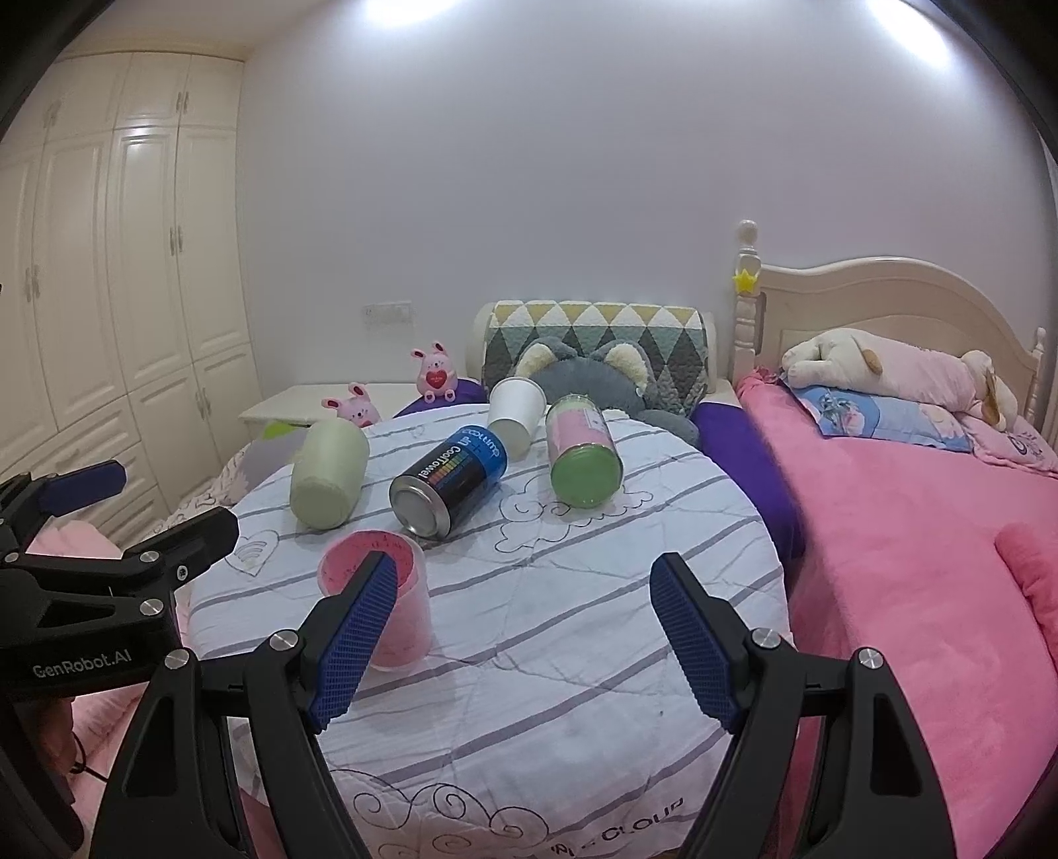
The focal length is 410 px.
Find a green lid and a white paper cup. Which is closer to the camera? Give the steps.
Green lid: at (586, 475), depth ≈ 35.5 cm
White paper cup: at (516, 401), depth ≈ 47.4 cm
Compare the depths: 35.5 < 47.4
Closer: green lid
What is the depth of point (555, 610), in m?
0.259
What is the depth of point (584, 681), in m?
0.206
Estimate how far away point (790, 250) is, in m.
0.952
